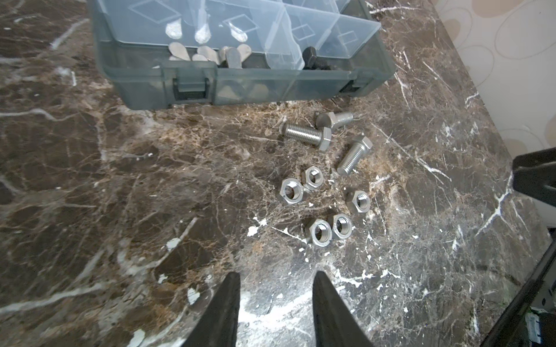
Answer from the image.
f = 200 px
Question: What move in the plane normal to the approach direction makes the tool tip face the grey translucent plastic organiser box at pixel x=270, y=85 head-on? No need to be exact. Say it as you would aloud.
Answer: left: zero inches / up: three inches

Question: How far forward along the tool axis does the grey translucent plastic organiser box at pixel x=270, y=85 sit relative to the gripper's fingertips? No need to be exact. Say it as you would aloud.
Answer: five inches

